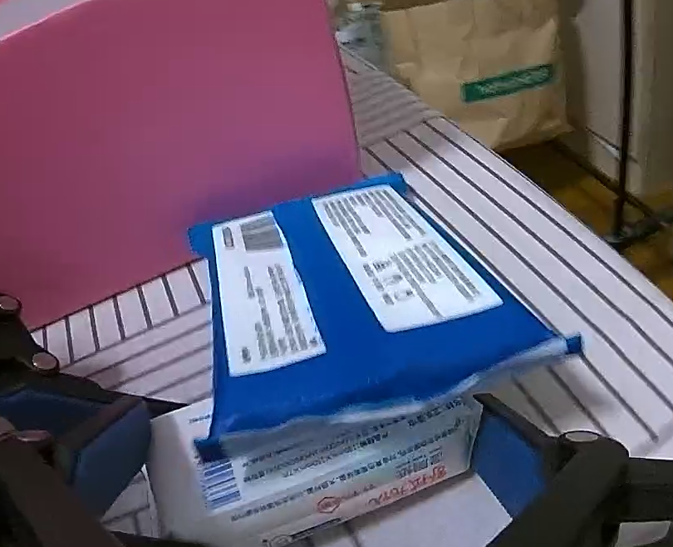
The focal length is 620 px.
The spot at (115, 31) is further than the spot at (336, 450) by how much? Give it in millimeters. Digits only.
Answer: 34
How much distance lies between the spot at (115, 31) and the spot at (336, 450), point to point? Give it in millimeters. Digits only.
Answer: 136
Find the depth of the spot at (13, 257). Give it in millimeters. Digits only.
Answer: 199
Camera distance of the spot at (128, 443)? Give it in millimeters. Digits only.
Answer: 128
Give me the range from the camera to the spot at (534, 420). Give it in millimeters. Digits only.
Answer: 155
